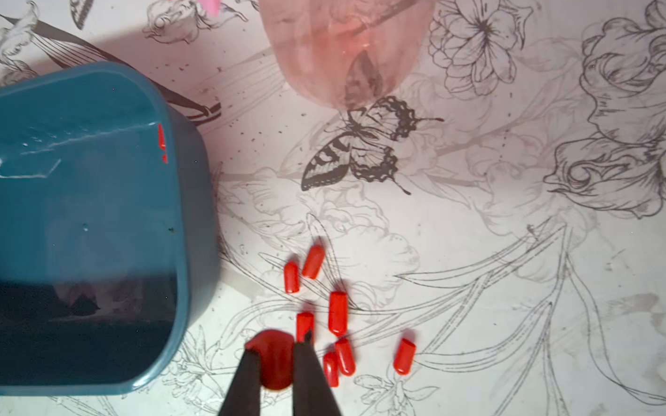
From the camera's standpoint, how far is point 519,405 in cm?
20.3

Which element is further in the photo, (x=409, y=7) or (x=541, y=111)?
(x=541, y=111)

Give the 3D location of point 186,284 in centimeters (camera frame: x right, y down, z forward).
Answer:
(-7.1, 3.4, 14.6)

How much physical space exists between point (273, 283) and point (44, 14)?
284 mm

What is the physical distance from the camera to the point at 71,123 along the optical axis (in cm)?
19.7

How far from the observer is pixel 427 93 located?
0.662 ft

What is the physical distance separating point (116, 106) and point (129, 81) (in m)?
0.053

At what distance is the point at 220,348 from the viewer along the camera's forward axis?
21.4 centimetres

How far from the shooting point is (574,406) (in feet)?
0.660

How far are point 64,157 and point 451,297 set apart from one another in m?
0.290

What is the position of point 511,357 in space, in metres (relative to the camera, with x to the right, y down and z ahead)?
(0.095, 0.075, 0.202)

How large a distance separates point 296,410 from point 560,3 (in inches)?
9.26

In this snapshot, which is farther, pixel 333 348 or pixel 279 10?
pixel 333 348

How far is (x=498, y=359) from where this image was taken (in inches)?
7.99

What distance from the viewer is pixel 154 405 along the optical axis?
21.8 centimetres

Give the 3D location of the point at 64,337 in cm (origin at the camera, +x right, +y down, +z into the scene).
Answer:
(-20.0, 9.1, 21.3)

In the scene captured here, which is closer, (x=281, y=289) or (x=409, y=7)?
(x=409, y=7)

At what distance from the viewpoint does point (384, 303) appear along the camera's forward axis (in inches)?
8.11

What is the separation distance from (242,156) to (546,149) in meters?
0.179

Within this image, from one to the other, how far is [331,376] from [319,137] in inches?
5.40

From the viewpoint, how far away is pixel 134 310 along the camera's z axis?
0.215 metres

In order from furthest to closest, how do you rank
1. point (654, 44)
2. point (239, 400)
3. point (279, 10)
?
point (654, 44), point (279, 10), point (239, 400)

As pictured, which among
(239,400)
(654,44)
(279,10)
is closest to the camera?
(239,400)
